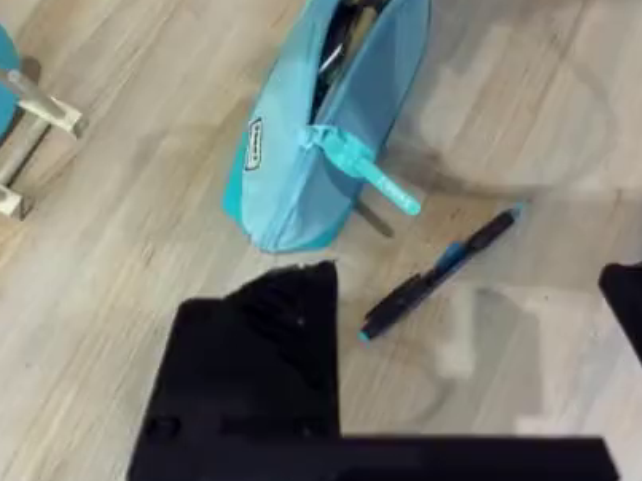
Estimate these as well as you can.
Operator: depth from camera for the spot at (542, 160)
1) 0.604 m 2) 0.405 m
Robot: 2
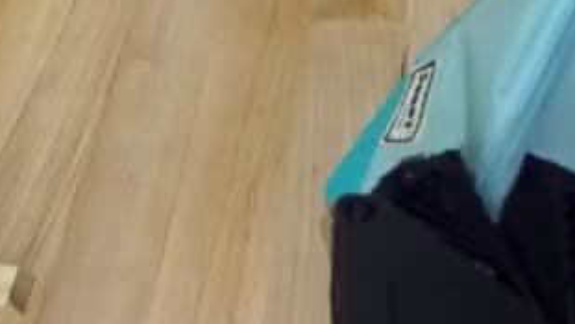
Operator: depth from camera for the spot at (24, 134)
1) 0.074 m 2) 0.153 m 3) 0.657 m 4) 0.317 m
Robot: 4
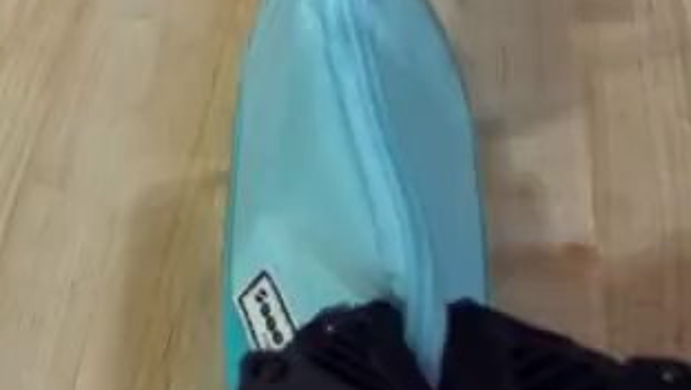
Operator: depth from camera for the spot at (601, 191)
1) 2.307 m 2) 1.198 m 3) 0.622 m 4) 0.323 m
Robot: 4
